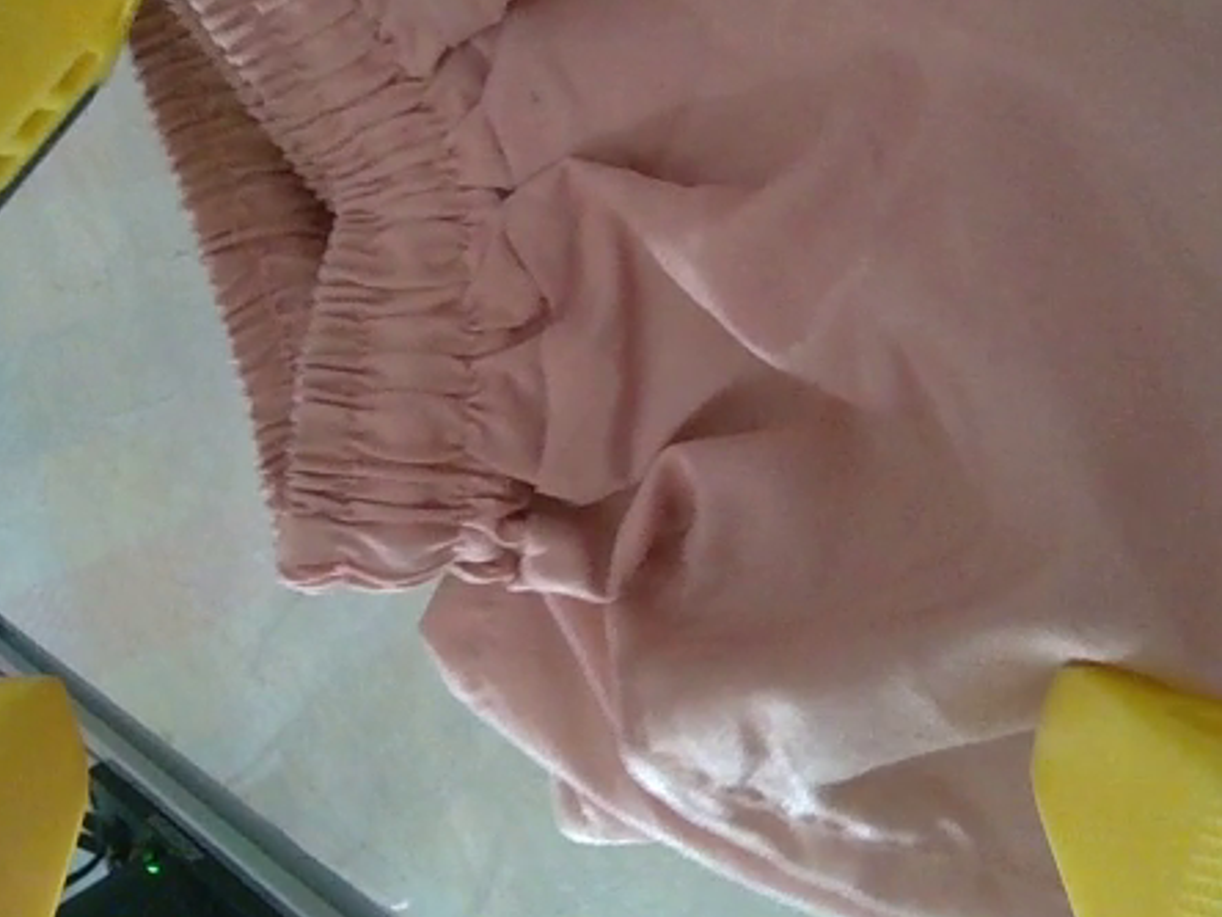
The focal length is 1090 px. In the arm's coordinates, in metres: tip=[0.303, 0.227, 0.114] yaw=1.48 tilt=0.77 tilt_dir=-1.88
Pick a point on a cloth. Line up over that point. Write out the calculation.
Cloth: pixel (854, 268)
Spot straight below the gripper: (845, 526)
Gap right in the image ≈ -0.005 m
Gap up in the image ≈ 0.029 m
Image right, in the arm's axes = (cos(yaw), sin(yaw)) = (cos(1.48), sin(1.48)) = (0.091, 0.996)
Image up, in the arm's axes = (-sin(yaw), cos(yaw)) = (-0.996, 0.091)
Move = gap right · image right + gap up · image up = -0.005 · (0.091, 0.996) + 0.029 · (-0.996, 0.091) = (-0.029, -0.002) m
Target = tip + move = (0.303, 0.227) + (-0.029, -0.002) = (0.274, 0.225) m
Distance to move = √((-0.029)² + (-0.002)²) = 0.029 m
Lined up already (within 0.02 m)? 0.029 ≥ 0.02, so no
